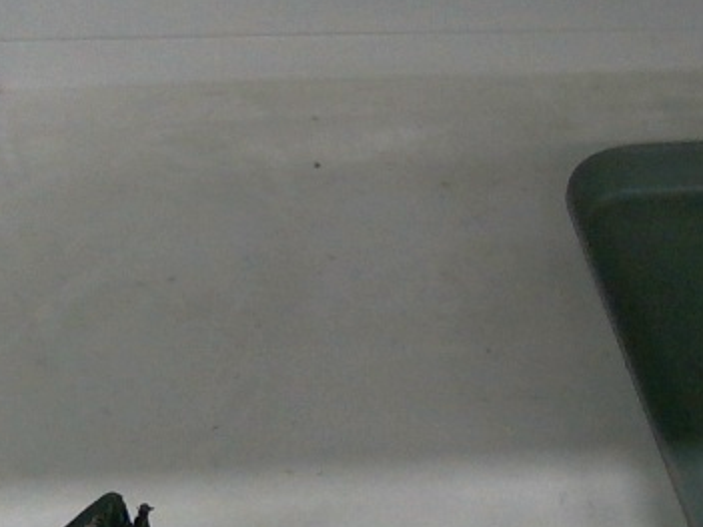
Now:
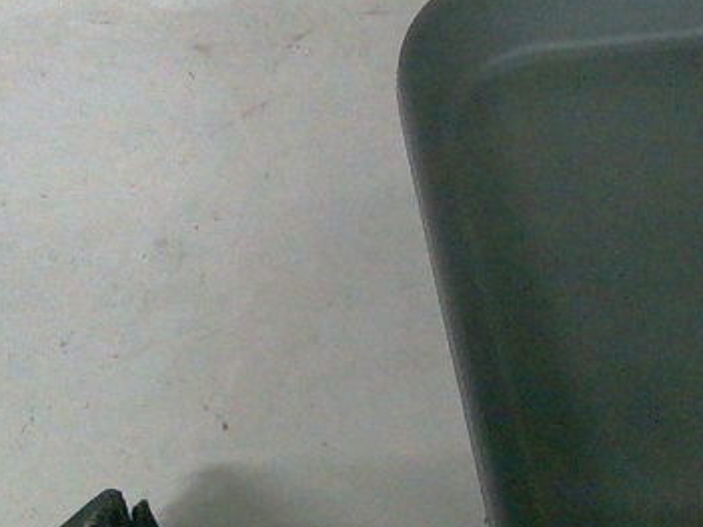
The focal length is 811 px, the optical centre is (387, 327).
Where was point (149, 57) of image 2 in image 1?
[418, 187]
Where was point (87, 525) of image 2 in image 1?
on the gripper
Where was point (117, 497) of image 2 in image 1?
on the gripper
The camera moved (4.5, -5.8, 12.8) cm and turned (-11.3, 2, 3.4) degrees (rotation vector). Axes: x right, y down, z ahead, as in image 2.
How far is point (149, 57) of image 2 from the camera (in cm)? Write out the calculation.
Same point in image 1: (418, 187)
Lens distortion: small
With the camera's turn undone = (418, 187) rotated by (11.3, -2, -3.4) degrees = (377, 14)
Disparity in x = 377 - 149 = 228 px
Pixels from centre = 377 - 387 = -10 px
Depth = (focal length * move right - pixels from centre * move ahead) / disparity = (811 * 4.5 - (-10) * 12.8) / 228 = (3649.5 - (-128)) / 228 = 3777.5 / 228 = 16.6 cm
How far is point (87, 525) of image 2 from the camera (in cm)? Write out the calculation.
Same point in image 1: it moves with the camera, so can't triangulate
Depth by eye: about 8.6 cm
